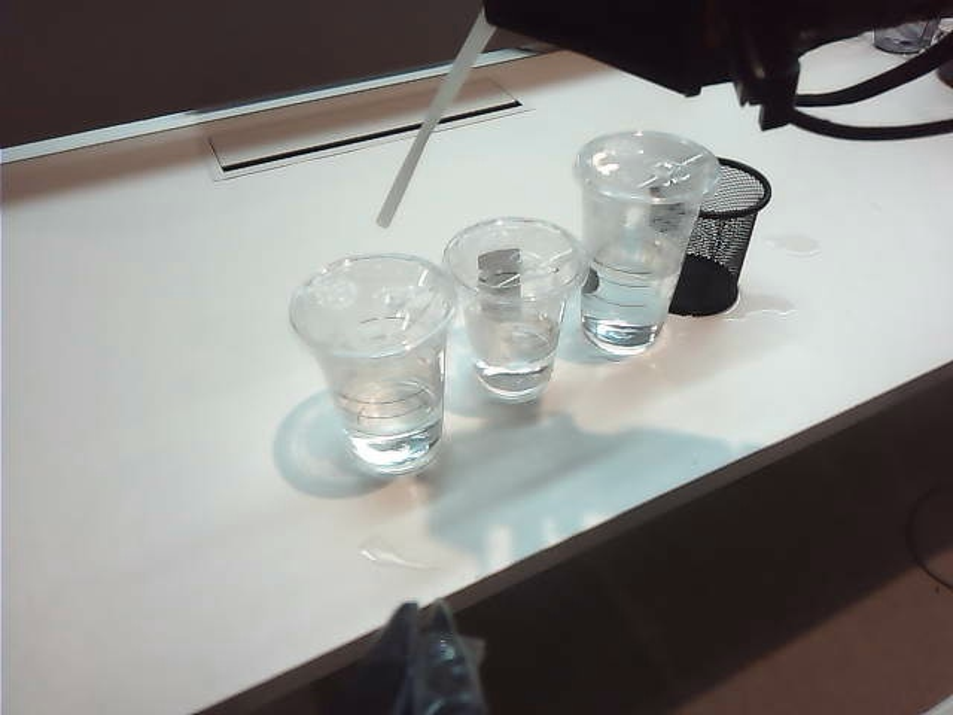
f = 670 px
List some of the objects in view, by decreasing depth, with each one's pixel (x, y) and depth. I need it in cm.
1. black mesh pen holder: [719, 239], 51.4 cm
2. clear plastic cup: [514, 277], 43.5 cm
3. clear plastic cup: [644, 192], 43.0 cm
4. clear plastic cup: [375, 326], 37.7 cm

